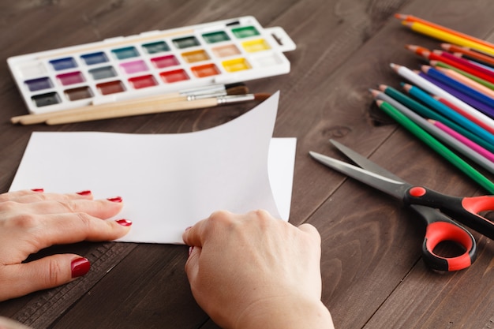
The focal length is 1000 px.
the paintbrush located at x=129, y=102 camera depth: 29.9 in.
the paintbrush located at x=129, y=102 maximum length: 7.3 in.
